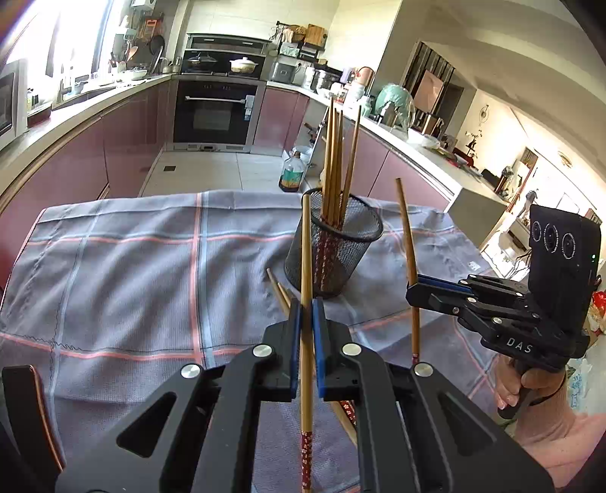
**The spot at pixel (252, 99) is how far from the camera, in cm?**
187.2 cm

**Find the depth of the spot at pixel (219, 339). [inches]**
7.6 in

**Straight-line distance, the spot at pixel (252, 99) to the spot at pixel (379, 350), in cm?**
230.0 cm

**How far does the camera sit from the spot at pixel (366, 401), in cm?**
5.5 cm

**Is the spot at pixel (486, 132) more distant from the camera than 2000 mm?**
Yes

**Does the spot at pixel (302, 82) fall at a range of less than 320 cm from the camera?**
Yes

